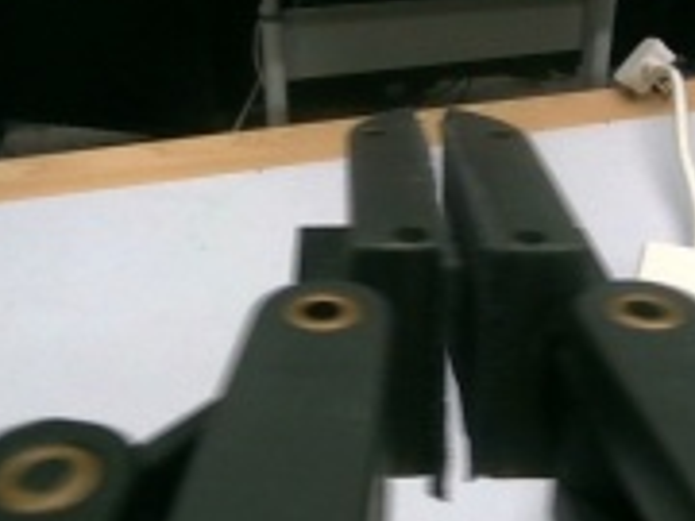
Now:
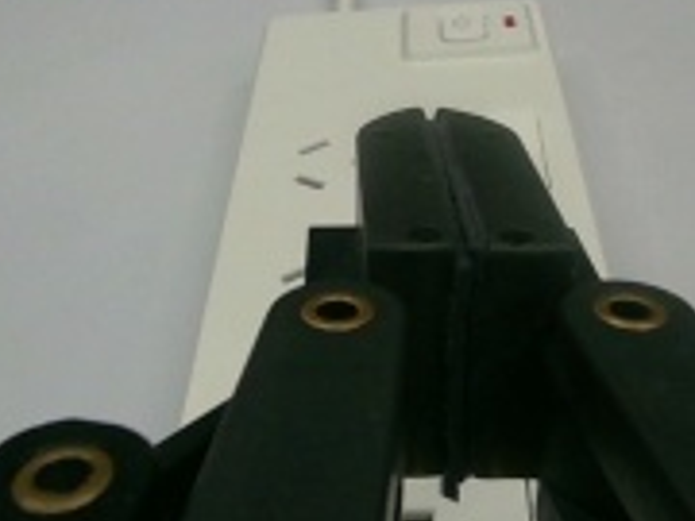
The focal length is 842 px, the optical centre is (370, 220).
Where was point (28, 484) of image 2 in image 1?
on the gripper
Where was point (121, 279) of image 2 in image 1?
hidden
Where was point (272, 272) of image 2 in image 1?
hidden
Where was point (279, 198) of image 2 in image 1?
hidden
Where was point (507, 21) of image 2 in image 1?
out of view
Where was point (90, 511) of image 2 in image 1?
on the gripper
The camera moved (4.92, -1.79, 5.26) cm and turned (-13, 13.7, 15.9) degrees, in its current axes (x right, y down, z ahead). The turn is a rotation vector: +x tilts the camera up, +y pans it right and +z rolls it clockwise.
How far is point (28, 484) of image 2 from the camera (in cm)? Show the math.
Same point in image 1: it moves with the camera, so can't triangulate
Depth ≈ 6.0 cm
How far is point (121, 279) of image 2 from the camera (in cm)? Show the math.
Same point in image 1: hidden, so can't triangulate
Depth ≈ 22.8 cm
